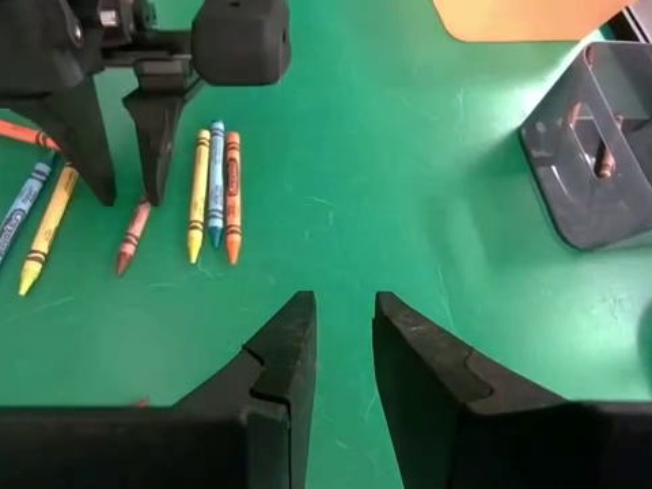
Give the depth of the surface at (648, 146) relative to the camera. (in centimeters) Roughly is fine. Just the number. 41
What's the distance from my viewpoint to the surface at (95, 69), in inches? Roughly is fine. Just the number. 8
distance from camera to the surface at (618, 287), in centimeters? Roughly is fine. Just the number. 34
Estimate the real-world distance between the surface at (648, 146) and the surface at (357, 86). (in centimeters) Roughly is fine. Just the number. 28
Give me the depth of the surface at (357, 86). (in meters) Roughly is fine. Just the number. 0.35
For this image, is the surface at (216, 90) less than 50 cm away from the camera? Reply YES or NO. YES
